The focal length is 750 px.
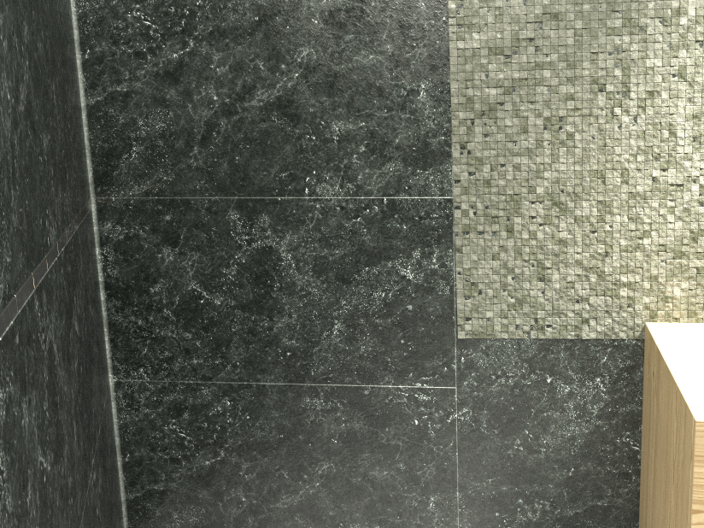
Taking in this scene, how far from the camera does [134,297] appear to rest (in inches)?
90.8

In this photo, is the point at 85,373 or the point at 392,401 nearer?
the point at 85,373

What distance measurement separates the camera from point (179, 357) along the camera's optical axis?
2.31 m

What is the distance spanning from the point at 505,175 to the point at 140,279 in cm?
110

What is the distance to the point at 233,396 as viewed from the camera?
7.55 ft

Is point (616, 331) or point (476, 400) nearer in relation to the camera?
point (616, 331)

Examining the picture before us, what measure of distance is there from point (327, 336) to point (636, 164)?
0.99 m

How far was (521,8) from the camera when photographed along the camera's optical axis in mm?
1870

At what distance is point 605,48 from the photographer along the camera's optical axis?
6.04 feet

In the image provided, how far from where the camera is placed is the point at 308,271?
7.10 feet

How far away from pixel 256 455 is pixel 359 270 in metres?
0.66

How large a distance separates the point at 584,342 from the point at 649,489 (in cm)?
42

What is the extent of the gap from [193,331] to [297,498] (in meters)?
0.59

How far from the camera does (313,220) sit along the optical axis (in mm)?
2127

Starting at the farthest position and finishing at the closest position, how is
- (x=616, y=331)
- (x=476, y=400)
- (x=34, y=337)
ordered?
1. (x=476, y=400)
2. (x=616, y=331)
3. (x=34, y=337)

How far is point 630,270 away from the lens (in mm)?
1948

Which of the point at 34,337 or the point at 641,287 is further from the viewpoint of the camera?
the point at 641,287

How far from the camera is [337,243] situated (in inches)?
83.7

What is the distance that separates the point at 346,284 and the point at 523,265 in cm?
50

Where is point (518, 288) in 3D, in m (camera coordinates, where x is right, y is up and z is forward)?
(0.46, -0.07, 2.03)

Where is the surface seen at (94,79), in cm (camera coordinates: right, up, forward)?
(-71, 52, 218)

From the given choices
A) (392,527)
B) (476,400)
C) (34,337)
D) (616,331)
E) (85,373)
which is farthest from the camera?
(392,527)

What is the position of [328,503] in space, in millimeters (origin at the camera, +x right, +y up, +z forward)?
(-66, -719, 2310)
